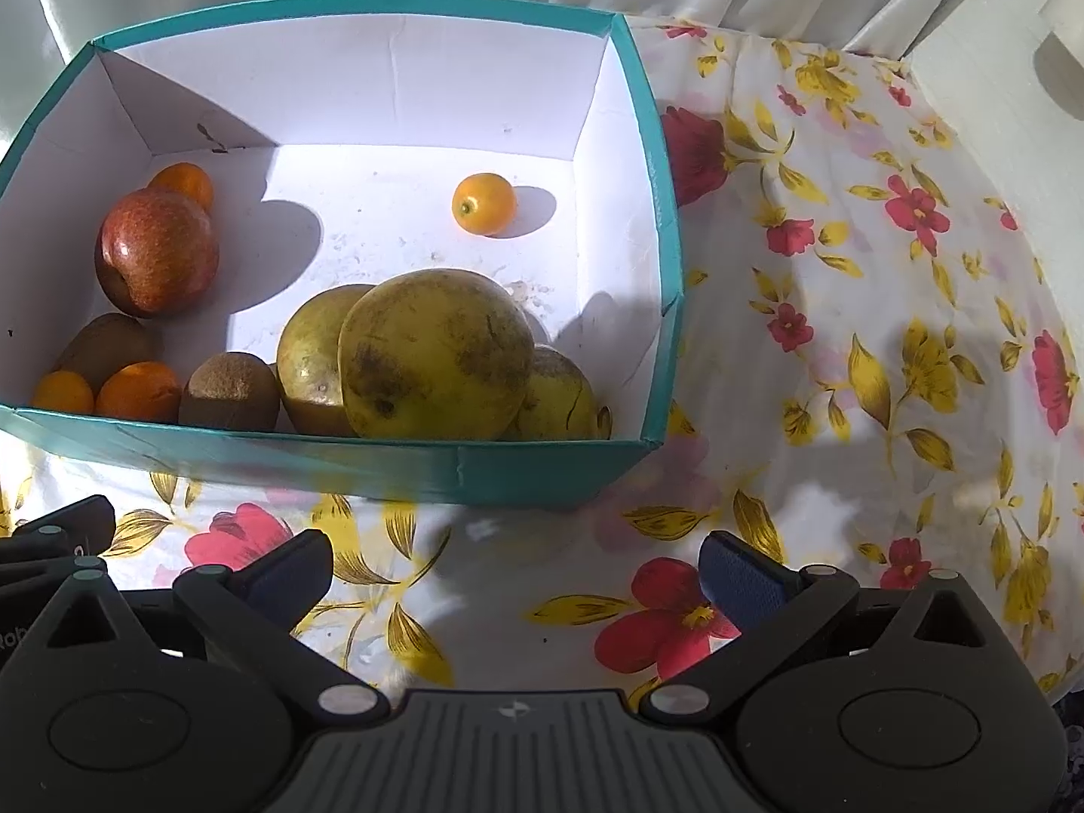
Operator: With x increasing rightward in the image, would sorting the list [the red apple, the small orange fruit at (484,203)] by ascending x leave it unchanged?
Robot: yes
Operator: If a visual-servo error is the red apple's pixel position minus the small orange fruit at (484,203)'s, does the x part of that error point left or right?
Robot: left
